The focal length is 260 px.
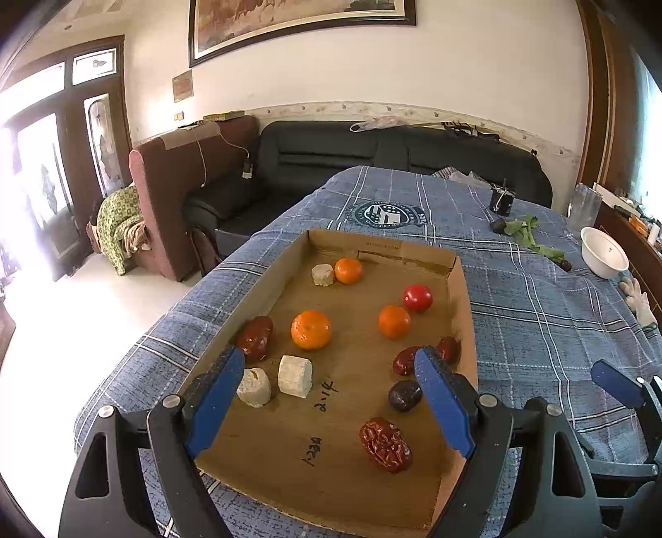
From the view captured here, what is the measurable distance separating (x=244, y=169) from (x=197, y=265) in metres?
0.70

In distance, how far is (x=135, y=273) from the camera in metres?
1.58

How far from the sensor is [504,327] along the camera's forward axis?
0.792 ft

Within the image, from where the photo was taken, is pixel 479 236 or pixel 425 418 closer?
pixel 425 418

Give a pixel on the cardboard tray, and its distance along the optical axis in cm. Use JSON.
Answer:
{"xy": [461, 290], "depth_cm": 24.9}

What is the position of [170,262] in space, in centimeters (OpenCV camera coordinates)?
(-96.9, -9.7, 132.9)

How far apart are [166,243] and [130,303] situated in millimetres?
541

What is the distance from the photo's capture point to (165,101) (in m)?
1.72

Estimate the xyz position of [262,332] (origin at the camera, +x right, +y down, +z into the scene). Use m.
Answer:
(-0.058, 0.047, 0.213)

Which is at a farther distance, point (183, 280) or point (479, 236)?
point (183, 280)

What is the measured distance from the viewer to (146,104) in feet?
5.84

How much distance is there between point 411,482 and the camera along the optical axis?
12.8 centimetres

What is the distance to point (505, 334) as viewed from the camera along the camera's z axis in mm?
234

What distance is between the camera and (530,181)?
1.00 meters

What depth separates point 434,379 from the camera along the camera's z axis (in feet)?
0.29

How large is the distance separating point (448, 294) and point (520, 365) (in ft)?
0.40

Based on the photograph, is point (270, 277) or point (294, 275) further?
point (294, 275)

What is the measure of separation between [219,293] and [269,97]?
1.84 metres
